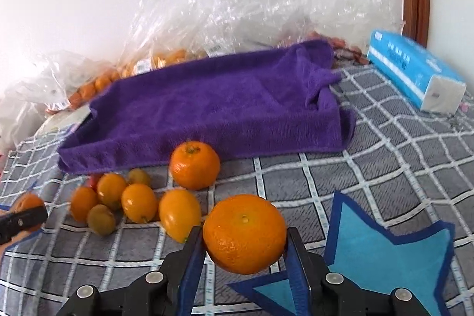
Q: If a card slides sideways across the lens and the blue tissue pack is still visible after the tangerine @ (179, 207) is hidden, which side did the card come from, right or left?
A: left
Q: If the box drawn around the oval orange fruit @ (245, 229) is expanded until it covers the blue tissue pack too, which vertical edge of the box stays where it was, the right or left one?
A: left
